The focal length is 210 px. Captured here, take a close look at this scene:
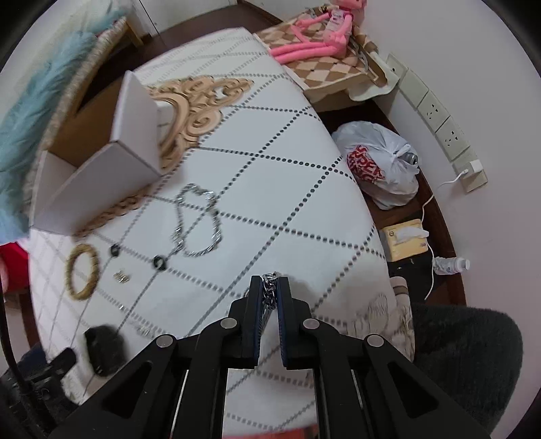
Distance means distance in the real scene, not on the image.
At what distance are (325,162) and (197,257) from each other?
0.13 metres

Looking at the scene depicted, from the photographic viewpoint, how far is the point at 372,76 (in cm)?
44.6

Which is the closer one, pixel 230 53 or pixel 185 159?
pixel 185 159

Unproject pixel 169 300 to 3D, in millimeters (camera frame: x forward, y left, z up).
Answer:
(154, 84, -60)

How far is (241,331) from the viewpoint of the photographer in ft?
0.24

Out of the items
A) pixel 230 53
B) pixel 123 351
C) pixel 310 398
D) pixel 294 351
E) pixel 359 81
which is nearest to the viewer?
pixel 294 351

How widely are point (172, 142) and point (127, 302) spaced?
168 millimetres

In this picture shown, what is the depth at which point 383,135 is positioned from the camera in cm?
46.9

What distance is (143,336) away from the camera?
150 millimetres

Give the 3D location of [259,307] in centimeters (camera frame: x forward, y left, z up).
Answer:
(9.2, 0.4, -3.6)

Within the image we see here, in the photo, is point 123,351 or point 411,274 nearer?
point 123,351

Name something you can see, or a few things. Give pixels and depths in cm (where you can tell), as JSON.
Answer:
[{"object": "patterned tablecloth", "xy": [287, 176], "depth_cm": 16.5}, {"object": "pink plush toy", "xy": [337, 43]}, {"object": "silver necklace", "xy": [198, 220]}, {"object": "white plastic bag", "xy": [382, 169], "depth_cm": 42.1}, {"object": "tissue box", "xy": [406, 238], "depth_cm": 46.4}, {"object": "thick silver chain", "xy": [269, 293]}]

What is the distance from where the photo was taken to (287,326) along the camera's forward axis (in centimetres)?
7.8

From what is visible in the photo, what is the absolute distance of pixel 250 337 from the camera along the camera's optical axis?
0.07m

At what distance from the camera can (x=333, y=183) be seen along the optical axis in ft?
0.52

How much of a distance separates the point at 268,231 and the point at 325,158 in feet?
0.25

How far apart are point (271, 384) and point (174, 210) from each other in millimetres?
167

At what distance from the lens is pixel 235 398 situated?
0.13 m
